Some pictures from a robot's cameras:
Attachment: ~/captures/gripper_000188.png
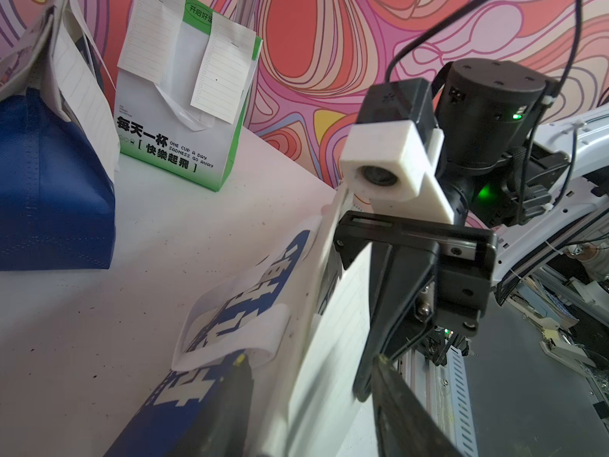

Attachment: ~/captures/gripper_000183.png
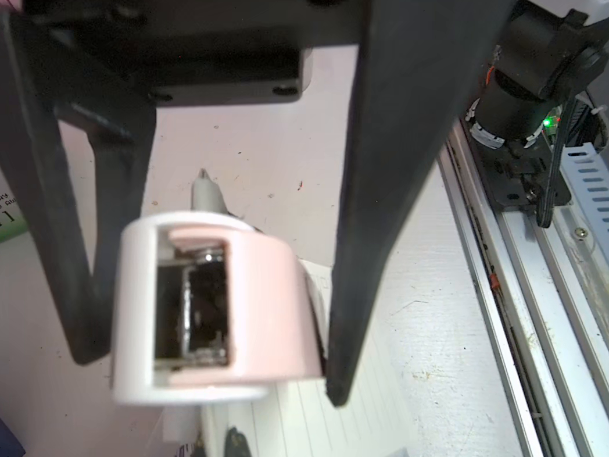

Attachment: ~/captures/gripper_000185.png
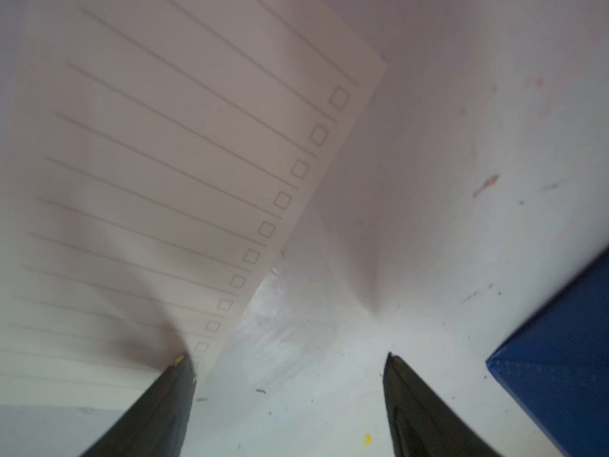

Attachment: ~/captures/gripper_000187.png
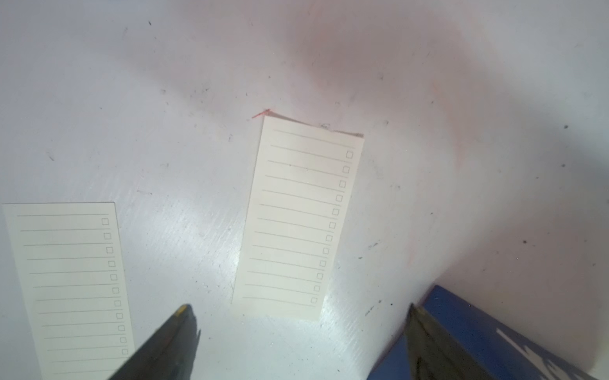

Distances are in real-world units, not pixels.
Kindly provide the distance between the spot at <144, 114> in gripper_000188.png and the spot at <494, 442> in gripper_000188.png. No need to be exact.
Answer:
Around 0.77 meters.
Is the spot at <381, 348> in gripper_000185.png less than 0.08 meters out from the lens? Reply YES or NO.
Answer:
NO.
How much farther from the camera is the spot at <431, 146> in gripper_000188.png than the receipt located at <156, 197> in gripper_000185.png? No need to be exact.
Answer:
0.07 meters.
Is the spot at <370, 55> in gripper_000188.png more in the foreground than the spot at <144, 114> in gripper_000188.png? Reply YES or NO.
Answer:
NO.
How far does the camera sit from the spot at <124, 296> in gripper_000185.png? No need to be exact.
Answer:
Around 0.07 meters.
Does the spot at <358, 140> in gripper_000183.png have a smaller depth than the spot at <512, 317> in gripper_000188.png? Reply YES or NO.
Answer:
YES.
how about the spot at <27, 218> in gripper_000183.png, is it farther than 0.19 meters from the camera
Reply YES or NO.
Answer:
NO.
